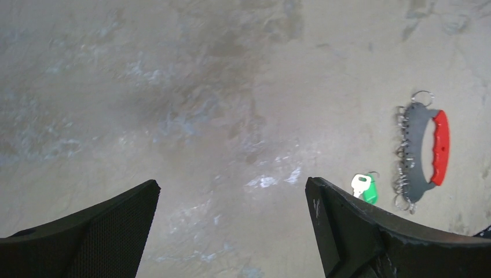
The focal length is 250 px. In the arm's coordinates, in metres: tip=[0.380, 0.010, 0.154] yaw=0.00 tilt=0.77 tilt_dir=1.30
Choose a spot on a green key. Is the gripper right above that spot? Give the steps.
Green key: at (366, 188)
Going straight down, the gripper lands at: (210, 149)
Gap right in the picture ≈ 0.220 m
Gap up in the picture ≈ -0.062 m
Picture right, in the arm's axes = (cos(yaw), sin(yaw)) = (cos(0.00), sin(0.00)) = (1.000, 0.000)
Picture up, in the arm's axes = (-sin(yaw), cos(yaw)) = (0.000, 1.000)
Move = gap right × picture right + gap up × picture up = 0.220 × (1.000, 0.000) + (-0.062) × (0.000, 1.000) = (0.220, -0.062) m
Goal = tip + move = (0.380, 0.010) + (0.220, -0.062) = (0.600, -0.052) m
Length of the move = √(0.220² + (-0.062)²) = 0.229 m
Lined up (within 0.02 m)? 0.229 ≥ 0.02, so no
